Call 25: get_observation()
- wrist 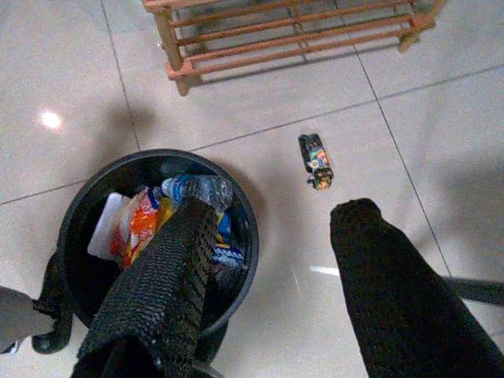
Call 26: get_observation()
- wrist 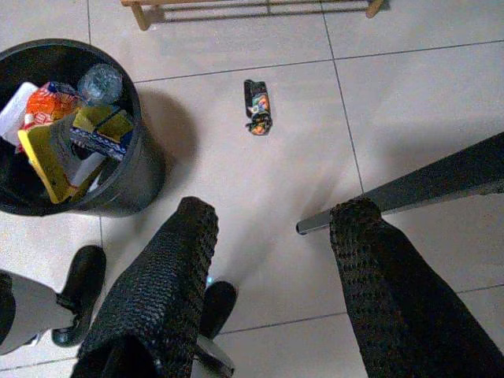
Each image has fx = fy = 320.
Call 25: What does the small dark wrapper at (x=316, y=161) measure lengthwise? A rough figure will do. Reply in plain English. Around 120 mm, longest side.
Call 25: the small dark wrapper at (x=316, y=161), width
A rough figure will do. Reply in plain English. It's about 51 mm across.
